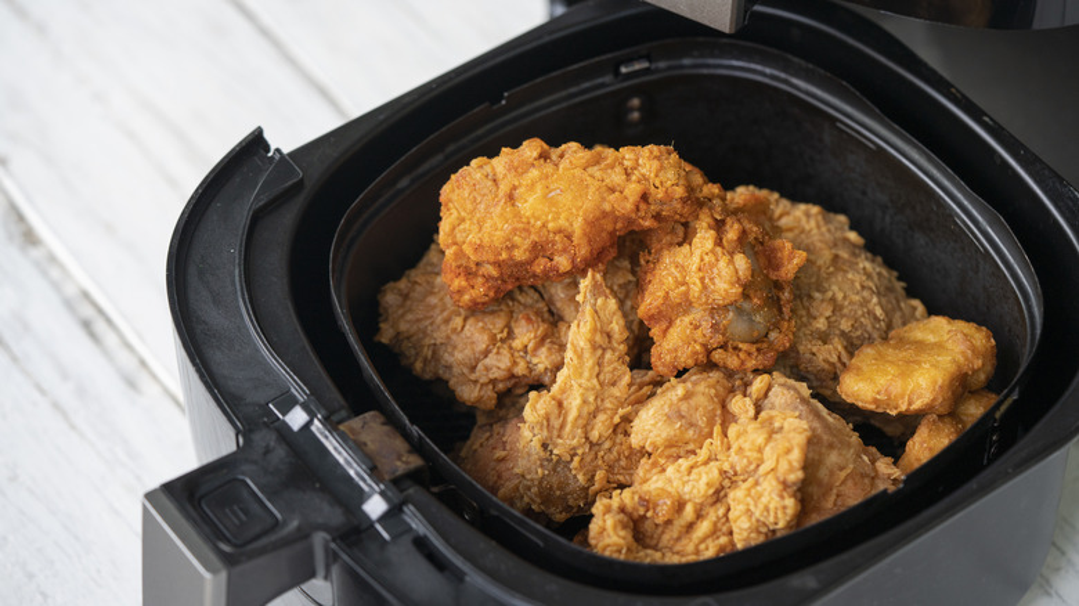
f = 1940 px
Question: How wide is the fried chicken piece seen at x=732, y=469 where the fingers would close on it (m)? Leave out the unit.
Answer: 0.057

Question: Estimate the camera's range to the fried chicken piece seen at x=732, y=469. Report lengths in m. Leave out the unit.
Answer: 0.598

